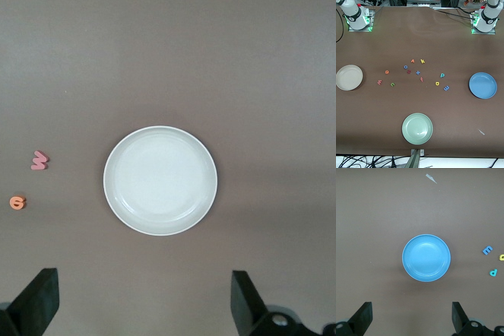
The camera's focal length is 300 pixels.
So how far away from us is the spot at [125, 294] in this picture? 59.0 centimetres
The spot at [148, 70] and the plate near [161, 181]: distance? 19.2 centimetres
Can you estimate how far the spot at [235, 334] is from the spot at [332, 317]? 20.1 centimetres
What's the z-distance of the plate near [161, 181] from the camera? 53.2 centimetres
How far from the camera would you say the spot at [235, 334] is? 60.8 centimetres
